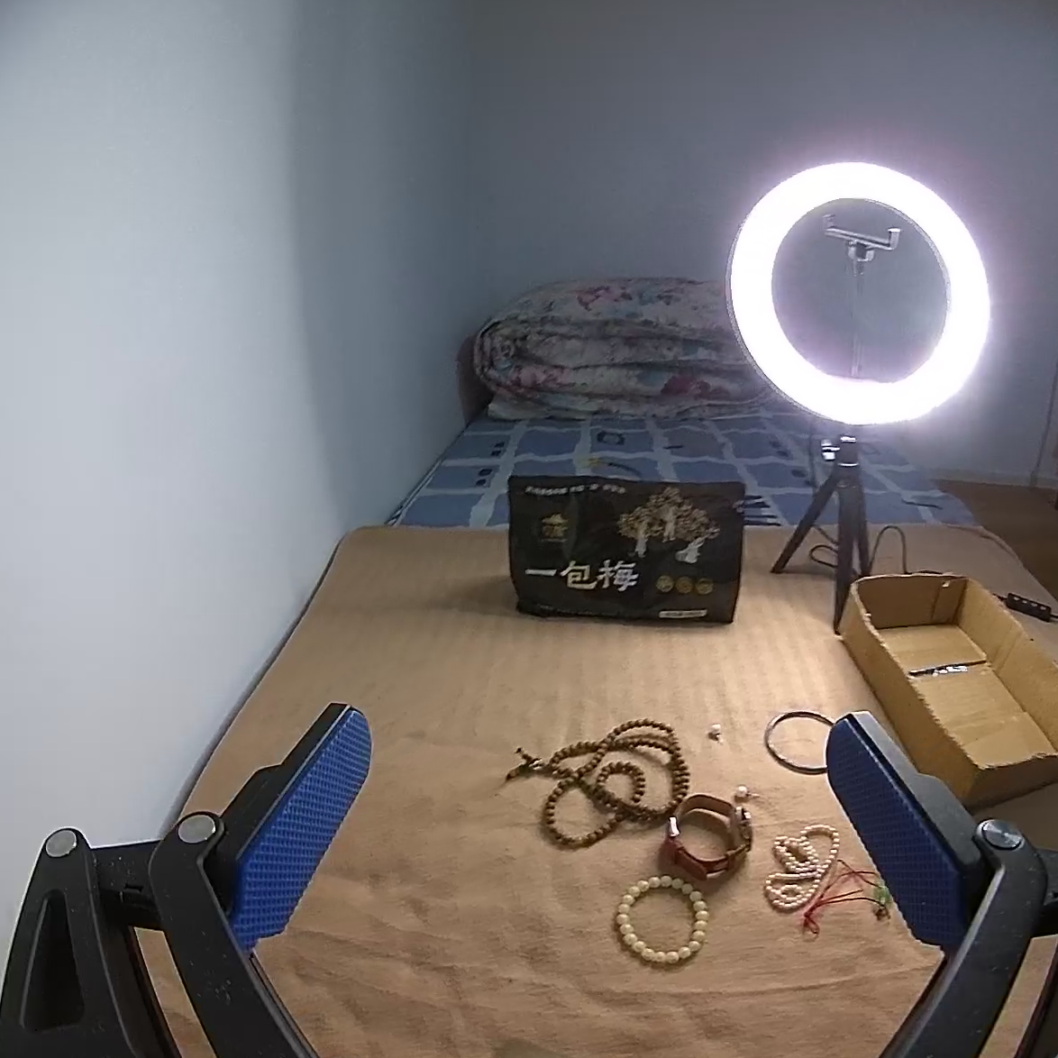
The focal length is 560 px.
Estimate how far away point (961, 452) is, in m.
1.786
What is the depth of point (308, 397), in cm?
58.8
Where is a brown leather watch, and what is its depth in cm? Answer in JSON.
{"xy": [737, 822], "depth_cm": 33.8}
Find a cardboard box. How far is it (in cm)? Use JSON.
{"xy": [983, 712], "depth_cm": 41.1}
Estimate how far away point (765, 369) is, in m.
0.494
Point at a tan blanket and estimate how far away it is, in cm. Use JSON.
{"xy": [442, 935], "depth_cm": 27.7}
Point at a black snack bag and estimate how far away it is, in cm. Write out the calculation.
Position in the image: (627, 550)
Edge pixels: (509, 543), (741, 553)
Span in pixels = sqrt((741 - 509)^2 + (553 - 543)^2) = 232 px
Real span: about 23.3 cm
Depth = focal length * real span / span in pixels = 560 * 23.3 / 232 = 56.2 cm
